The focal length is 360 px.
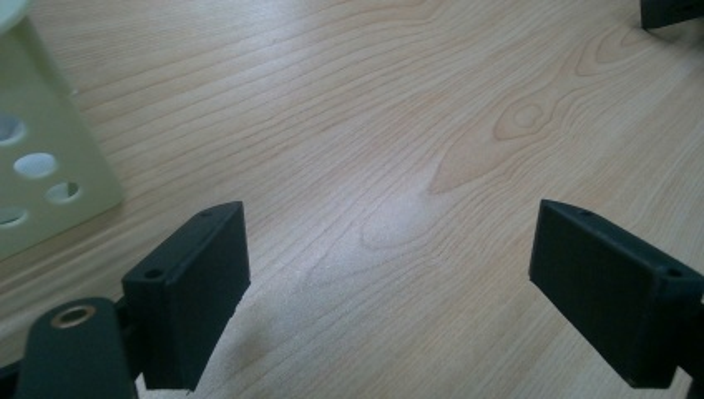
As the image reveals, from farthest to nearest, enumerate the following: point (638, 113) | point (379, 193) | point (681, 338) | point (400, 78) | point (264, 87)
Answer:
1. point (638, 113)
2. point (400, 78)
3. point (264, 87)
4. point (379, 193)
5. point (681, 338)

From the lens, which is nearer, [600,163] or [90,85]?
[90,85]

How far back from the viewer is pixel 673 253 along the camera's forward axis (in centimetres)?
17.6

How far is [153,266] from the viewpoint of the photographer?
0.066m

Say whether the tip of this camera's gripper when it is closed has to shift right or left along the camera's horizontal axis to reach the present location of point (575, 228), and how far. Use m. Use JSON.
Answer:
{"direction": "right", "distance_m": 0.042}

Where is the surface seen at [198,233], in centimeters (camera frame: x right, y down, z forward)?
(-3.4, 0.7, 7.9)

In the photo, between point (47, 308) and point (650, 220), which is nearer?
point (47, 308)

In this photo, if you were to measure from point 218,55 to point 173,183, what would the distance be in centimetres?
8.1

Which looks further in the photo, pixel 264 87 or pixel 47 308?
pixel 264 87

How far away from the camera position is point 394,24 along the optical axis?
0.231m

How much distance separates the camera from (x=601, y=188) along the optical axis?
189 mm

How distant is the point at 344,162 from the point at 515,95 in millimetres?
121

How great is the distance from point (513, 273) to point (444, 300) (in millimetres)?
36

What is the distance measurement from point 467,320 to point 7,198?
6.10 inches

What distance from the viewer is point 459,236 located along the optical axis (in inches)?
6.23

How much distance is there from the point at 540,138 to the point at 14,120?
0.220 m

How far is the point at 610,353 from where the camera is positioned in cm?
7.4

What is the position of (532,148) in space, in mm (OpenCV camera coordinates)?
(97, -28, 195)

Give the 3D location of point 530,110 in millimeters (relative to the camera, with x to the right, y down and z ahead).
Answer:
(104, -52, 210)

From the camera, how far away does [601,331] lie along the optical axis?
0.247ft

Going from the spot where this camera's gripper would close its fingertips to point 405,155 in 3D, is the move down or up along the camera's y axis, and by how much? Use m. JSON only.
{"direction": "up", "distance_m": 0.029}

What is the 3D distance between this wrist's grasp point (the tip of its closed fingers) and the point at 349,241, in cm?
3.7

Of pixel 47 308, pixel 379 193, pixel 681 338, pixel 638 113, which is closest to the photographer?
pixel 681 338

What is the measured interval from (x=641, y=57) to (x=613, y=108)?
0.078 meters

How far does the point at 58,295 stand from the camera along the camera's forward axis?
0.391 ft

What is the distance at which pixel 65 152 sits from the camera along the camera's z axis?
0.103 metres

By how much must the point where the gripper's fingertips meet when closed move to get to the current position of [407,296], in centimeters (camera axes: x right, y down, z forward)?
(1.2, 3.0, 2.7)
